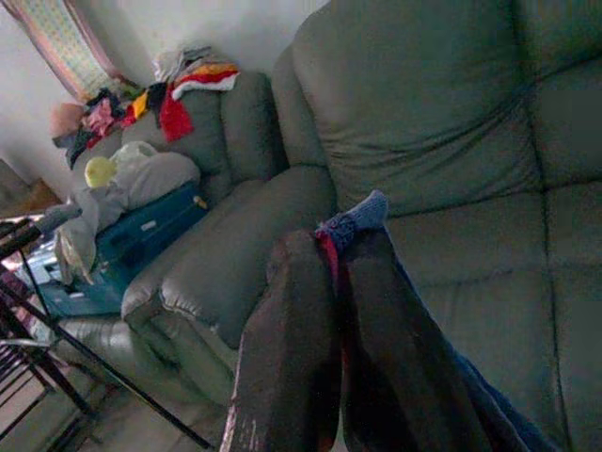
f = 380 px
i need the depth for the surface at (475, 258)
A: 0.63 meters
B: 1.05 meters
Answer: A: 0.63 meters
quick q: the surface at (63, 429) farther from cam than the surface at (338, 198)?
A: No
B: Yes
Answer: B: Yes
is the surface at (355, 121) nearer to camera compared to the surface at (215, 104)
A: Yes
B: No
Answer: A: Yes
depth from camera for the surface at (71, 418)
A: 1.21 meters
B: 0.67 meters
Answer: A: 1.21 meters
Could you estimate how far the surface at (99, 300) is from the camera?
A: 0.74 meters
B: 1.04 meters
Answer: B: 1.04 meters
Let me check the distance from the surface at (475, 258) to the surface at (99, 300).
A: 1.61 meters
B: 0.95 meters
Answer: B: 0.95 meters
